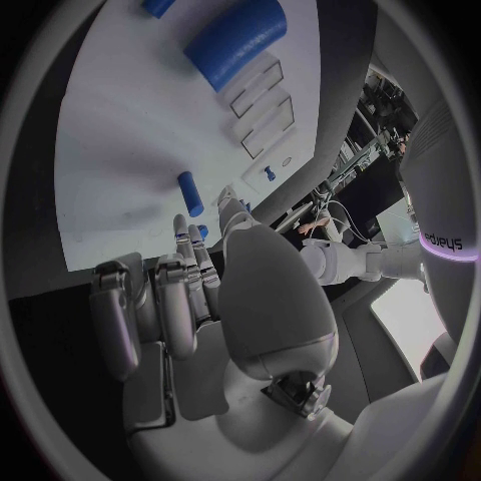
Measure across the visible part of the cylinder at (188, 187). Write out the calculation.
Physical size ≈ 4.2 cm
Endpoints: (183, 173), (198, 215)
Apparent size = √((198 - 183)² + (215 - 173)²) = 45 px
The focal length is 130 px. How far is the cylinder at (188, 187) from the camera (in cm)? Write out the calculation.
Distance from the camera = focal length × physical size / apparent size = 130 × 4.2 / 45 = 12.1 cm
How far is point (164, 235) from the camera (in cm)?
22.1
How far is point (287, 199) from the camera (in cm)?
52.0
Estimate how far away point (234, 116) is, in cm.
11.8
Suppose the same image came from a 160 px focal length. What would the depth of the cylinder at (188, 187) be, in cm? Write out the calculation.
Distance from the camera = focal length × physical size / apparent size = 160 × 4.2 / 45 = 14.9 cm
